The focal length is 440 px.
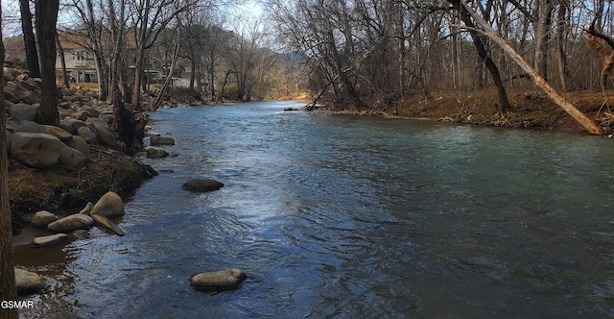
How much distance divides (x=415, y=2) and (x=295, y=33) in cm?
1497

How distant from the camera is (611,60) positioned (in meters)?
15.1

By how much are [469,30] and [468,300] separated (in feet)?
53.8

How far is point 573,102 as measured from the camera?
58.8 ft

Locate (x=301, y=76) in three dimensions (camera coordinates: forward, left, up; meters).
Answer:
(43.97, 0.52, 8.23)

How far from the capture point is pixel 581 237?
591cm

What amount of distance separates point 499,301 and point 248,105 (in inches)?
2113

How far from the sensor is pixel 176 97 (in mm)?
55062

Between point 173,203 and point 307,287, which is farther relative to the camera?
point 173,203

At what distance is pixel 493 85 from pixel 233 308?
25.2 meters

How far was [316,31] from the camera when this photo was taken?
1246 inches

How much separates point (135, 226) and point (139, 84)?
24887mm

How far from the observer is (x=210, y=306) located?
4.29 metres

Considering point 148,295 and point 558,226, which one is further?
point 558,226

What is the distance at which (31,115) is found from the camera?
31.8 feet

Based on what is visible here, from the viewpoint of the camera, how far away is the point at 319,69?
35312 millimetres

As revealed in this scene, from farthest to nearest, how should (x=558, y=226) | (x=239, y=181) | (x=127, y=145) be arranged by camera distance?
(x=127, y=145), (x=239, y=181), (x=558, y=226)

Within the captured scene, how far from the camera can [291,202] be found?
26.7ft

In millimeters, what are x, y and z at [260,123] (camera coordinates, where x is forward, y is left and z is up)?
(25641, 2690, 2080)

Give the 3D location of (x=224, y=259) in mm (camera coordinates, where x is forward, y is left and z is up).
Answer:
(5477, 1013, -1238)

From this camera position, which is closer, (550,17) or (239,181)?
(239,181)

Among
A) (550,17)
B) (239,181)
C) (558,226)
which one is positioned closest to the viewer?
(558,226)

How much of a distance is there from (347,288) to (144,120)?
13388mm
